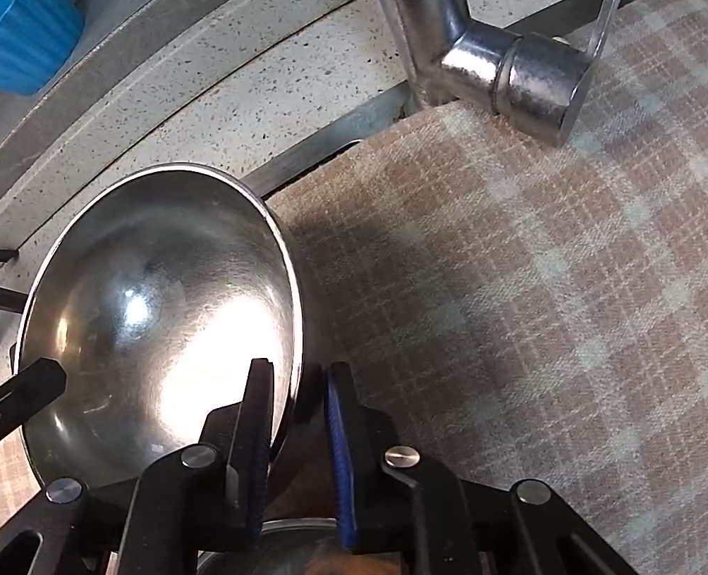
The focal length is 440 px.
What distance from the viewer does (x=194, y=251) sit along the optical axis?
0.543ft

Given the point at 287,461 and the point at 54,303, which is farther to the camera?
the point at 54,303

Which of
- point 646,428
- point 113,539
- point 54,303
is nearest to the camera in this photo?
point 113,539

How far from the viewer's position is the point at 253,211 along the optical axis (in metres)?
0.13

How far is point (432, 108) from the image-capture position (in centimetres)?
19.1

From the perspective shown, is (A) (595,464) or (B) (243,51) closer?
(A) (595,464)

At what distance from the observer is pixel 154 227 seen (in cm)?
16.4

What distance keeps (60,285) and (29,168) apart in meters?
0.19

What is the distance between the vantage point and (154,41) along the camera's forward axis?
0.24 m

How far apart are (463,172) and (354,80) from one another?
11.3cm

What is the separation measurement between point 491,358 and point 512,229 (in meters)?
0.05

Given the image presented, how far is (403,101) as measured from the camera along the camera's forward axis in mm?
232

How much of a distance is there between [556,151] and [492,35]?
5.7 centimetres

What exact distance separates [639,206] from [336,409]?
150 mm

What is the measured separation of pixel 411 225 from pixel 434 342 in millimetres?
50

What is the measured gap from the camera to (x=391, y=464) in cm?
7.9

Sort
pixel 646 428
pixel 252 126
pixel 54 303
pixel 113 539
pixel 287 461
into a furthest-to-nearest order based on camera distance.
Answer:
pixel 252 126, pixel 54 303, pixel 646 428, pixel 287 461, pixel 113 539

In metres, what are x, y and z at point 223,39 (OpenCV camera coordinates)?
(-0.084, -0.170, 0.253)

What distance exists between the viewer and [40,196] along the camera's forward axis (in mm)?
290

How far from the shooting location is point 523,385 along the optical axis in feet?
0.51

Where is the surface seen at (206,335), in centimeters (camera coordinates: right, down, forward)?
(-6.0, 2.0, 17.2)

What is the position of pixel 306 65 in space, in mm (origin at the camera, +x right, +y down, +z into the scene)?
(-28, -148, 264)

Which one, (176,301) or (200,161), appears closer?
(176,301)
